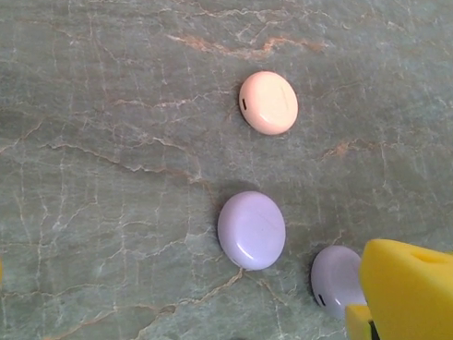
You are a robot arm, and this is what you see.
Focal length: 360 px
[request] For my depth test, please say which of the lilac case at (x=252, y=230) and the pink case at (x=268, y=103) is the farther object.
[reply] The pink case
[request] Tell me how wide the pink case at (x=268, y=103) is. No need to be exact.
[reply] About 50 mm
